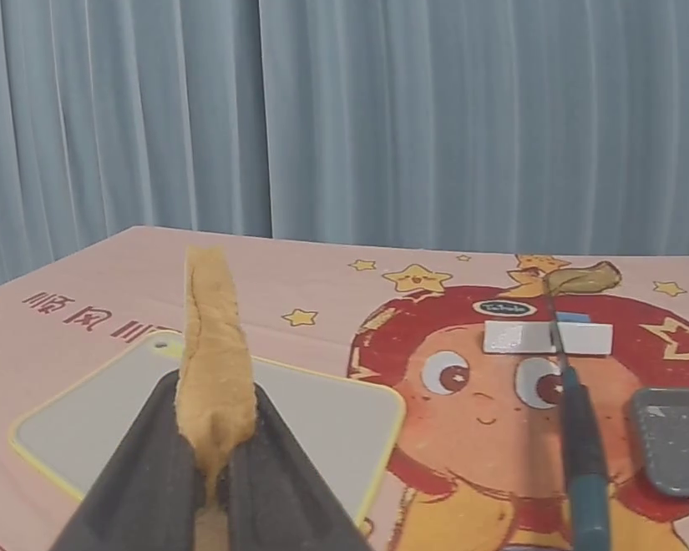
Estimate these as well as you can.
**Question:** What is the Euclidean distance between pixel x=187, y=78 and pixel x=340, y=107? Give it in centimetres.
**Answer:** 46 centimetres

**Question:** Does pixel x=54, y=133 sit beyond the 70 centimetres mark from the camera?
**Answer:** yes

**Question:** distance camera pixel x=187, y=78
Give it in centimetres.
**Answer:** 111 centimetres

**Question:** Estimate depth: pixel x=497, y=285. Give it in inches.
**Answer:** 21 inches

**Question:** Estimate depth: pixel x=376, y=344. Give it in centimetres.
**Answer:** 44 centimetres

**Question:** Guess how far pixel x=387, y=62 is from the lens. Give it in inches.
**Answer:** 41 inches

